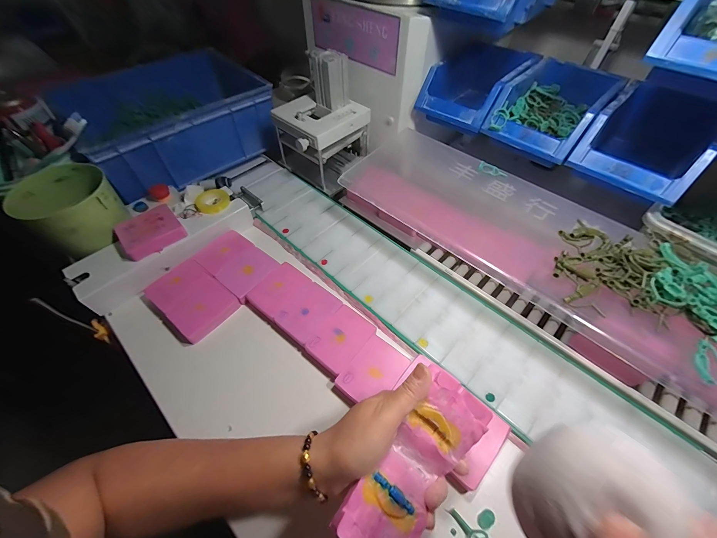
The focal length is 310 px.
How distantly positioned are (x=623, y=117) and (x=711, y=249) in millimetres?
230

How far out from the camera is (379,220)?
54.4 centimetres

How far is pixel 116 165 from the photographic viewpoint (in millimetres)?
493

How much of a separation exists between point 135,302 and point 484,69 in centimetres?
71.9

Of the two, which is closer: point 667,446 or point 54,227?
point 667,446

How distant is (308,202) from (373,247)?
15.8 cm

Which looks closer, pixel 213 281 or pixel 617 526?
pixel 617 526

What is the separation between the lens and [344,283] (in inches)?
17.93

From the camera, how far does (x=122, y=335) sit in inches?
18.47

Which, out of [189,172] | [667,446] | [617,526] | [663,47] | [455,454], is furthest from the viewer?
[189,172]

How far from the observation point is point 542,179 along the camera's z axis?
0.633m

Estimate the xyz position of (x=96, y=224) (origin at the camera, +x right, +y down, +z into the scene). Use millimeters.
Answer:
(-378, -64, 442)

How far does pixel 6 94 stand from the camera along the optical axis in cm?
48.7

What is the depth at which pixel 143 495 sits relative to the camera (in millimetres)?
248

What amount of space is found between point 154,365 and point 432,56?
0.684 metres

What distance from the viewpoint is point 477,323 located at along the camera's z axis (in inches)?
16.13

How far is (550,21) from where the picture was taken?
0.594 m

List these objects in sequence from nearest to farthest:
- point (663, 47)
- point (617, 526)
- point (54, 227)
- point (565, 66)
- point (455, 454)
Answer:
point (617, 526)
point (455, 454)
point (663, 47)
point (54, 227)
point (565, 66)

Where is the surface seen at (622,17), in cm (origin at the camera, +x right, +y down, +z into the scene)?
(36.6, -34.7, 42.2)

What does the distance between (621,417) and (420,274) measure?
0.280 m

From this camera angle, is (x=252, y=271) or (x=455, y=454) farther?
(x=252, y=271)

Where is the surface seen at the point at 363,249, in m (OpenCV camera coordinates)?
(0.009, -0.031, 0.491)

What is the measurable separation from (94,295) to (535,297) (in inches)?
23.80
